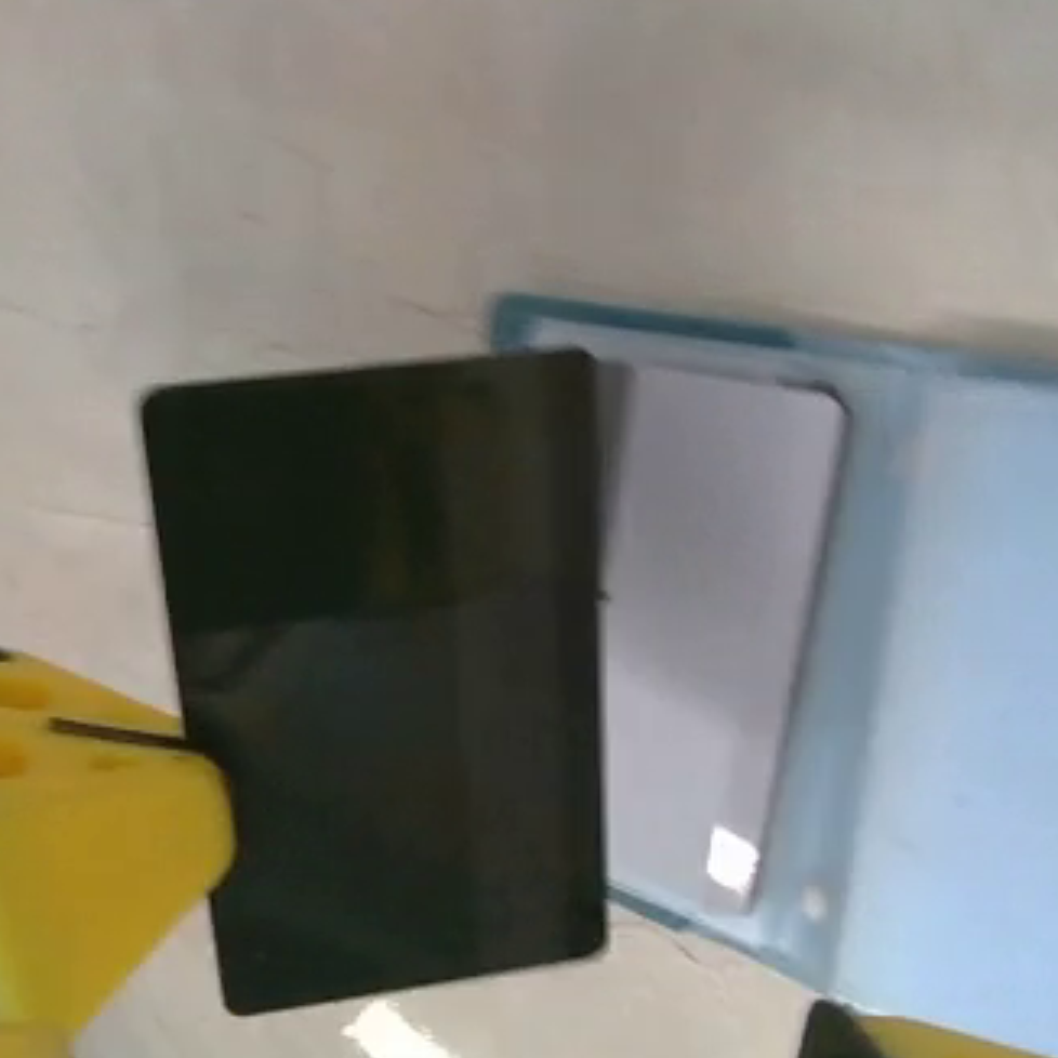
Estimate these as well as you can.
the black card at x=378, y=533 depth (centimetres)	14.9
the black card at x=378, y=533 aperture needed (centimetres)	5.1
